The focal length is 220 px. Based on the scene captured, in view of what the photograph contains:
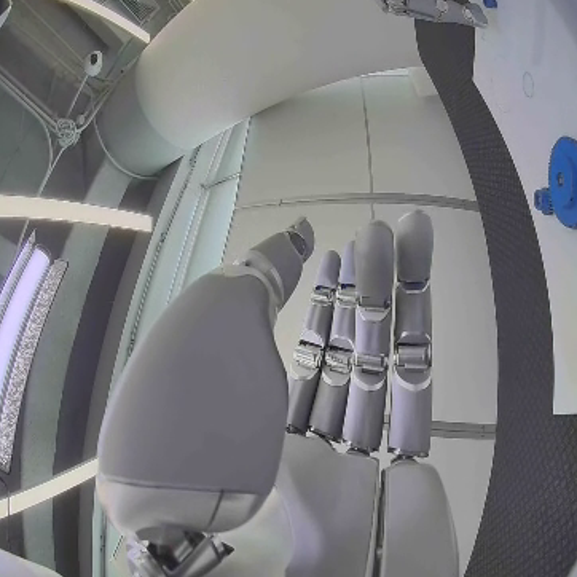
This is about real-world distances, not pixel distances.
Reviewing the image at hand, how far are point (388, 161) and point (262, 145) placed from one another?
931 millimetres

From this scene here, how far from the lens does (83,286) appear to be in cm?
123.5

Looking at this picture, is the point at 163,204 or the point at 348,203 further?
the point at 163,204

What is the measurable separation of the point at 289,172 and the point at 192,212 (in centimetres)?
124.7

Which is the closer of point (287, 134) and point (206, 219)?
point (287, 134)

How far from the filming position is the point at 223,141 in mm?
2222

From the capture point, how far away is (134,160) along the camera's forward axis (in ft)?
4.841

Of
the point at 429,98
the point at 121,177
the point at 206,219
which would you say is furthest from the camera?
the point at 206,219

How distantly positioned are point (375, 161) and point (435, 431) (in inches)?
44.43

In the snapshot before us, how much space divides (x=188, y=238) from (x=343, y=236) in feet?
5.294

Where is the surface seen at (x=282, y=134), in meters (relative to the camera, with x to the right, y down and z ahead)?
(-0.025, -0.918, 1.488)

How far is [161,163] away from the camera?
5.338 ft

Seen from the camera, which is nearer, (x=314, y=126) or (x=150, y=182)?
(x=314, y=126)

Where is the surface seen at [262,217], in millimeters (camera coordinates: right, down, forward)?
(-166, -369, 1383)

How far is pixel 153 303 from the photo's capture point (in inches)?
68.21

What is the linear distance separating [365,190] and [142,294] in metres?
1.773

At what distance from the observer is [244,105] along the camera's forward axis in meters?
1.143

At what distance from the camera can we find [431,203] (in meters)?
0.970

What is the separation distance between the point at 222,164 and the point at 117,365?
6.119ft

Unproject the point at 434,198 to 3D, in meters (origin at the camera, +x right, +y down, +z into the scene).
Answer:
(0.751, -0.376, 0.963)

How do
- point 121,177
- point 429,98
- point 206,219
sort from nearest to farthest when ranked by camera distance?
point 429,98 → point 121,177 → point 206,219

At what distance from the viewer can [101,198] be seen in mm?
1348

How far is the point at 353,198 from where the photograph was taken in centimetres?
114.5
